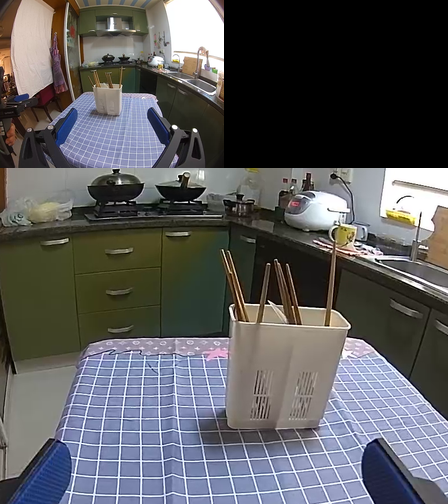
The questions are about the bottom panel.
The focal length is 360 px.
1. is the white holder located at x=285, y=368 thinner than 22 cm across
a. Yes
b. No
a
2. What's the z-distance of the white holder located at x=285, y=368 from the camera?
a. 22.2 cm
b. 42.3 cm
b
